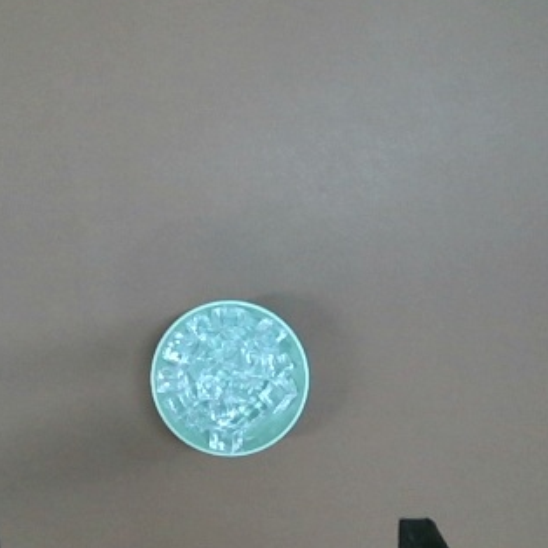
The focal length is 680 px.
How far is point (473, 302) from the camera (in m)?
0.615
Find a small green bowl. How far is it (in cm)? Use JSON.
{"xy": [226, 381], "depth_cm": 59.6}
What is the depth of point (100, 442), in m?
0.632
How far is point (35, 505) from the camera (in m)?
0.637
